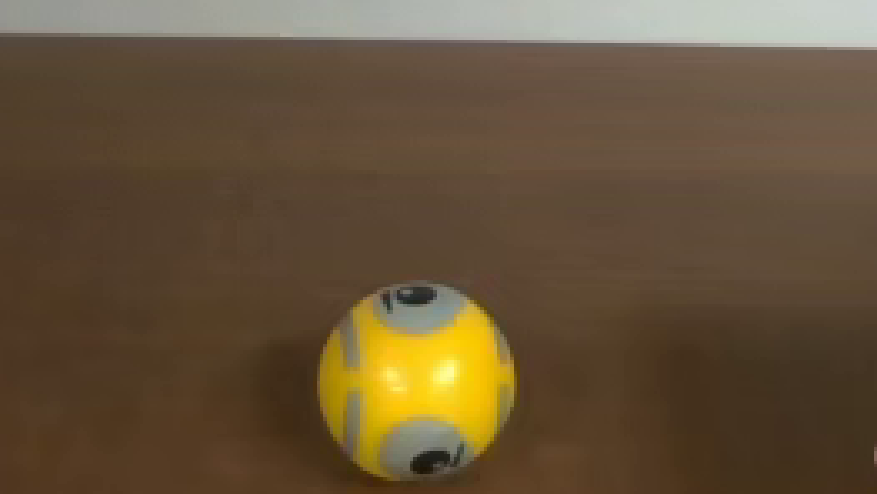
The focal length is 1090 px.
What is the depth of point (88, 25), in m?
0.609
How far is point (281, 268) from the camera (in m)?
0.424
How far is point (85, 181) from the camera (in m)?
0.475
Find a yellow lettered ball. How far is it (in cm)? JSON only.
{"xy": [415, 378], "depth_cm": 30.5}
